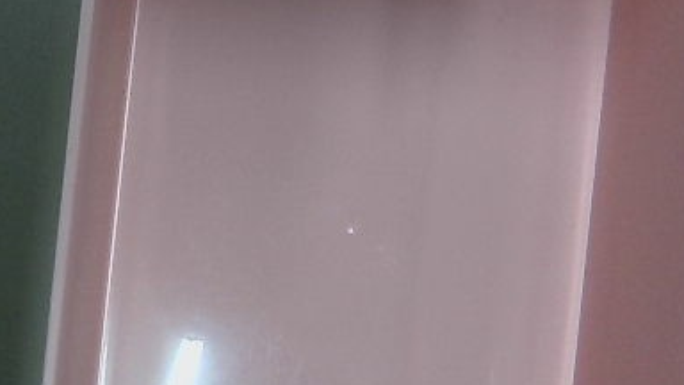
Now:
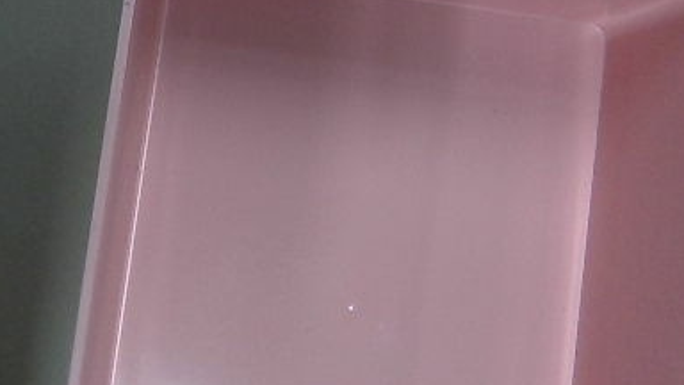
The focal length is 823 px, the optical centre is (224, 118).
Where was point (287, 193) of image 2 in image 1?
[282, 114]
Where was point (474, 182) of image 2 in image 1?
[479, 97]
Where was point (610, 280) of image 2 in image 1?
[621, 195]
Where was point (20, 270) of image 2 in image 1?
[6, 201]
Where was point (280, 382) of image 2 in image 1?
[279, 308]
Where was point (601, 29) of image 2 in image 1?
out of view
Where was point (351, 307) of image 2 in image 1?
[351, 230]
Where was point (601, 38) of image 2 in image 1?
out of view
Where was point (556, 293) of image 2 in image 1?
[565, 210]
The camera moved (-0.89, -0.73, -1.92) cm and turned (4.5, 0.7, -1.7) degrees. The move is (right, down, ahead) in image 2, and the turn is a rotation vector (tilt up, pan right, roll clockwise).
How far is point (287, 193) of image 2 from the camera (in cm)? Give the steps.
In image 1: (282, 114)
Lens distortion: small
Without the rotation = (282, 114) rotated by (-4.5, -0.7, 1.7) degrees = (271, 180)
Disparity in x = 271 - 287 = -16 px
Pixels from centre = 271 - 224 = 47 px
Depth = (focal length * move right - pixels from centre * move ahead) / disparity = (823 * (-0.89) - 47 * (-1.92)) / (-16) = (-732.47 - (-90.24)) / (-16) = -642.23 / (-16) = 40.1 cm
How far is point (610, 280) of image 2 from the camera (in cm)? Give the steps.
In image 1: (621, 195)
Lens distortion: small
Without the rotation = (621, 195) rotated by (-4.5, -0.7, 1.7) degrees = (610, 272)
Disparity in y = 272 - 280 = -8 px, too small to triangulate
Estimated depth: about 38.3 cm
